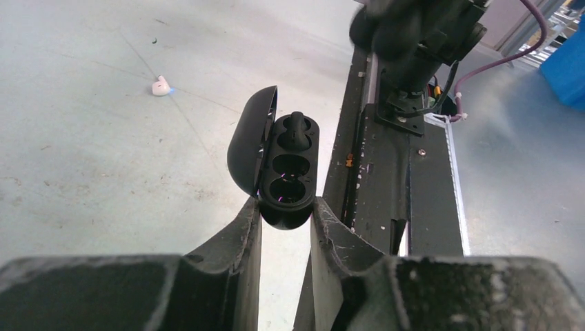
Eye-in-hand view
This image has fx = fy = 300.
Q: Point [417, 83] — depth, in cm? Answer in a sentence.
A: The distance between the lens and point [417, 83] is 40.6 cm.
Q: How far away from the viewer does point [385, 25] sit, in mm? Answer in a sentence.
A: Measured from the camera, point [385, 25] is 81 mm away.
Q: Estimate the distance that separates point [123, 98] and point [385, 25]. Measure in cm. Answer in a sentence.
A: The distance of point [123, 98] from point [385, 25] is about 30.2 cm.
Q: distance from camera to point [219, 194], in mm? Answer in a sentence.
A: The z-distance from the camera to point [219, 194] is 269 mm.
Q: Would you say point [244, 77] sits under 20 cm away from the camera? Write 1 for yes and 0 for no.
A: 0
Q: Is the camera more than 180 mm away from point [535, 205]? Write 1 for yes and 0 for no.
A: 1
